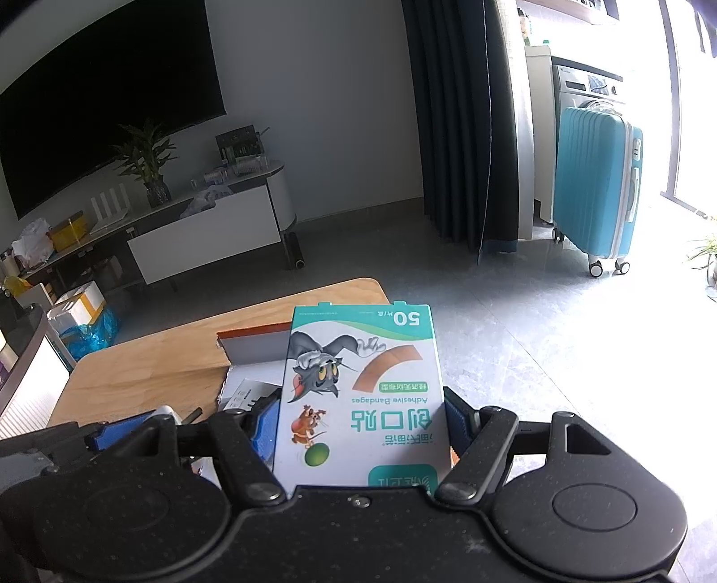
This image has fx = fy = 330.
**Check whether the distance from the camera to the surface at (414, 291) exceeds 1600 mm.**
no

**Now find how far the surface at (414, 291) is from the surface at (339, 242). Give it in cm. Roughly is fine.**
about 55 cm

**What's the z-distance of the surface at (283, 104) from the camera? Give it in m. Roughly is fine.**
about 1.26 m

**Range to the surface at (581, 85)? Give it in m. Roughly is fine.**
about 1.02 m

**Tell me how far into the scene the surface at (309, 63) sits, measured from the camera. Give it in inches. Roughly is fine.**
about 46 in

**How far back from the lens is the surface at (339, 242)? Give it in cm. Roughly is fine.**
about 153 cm

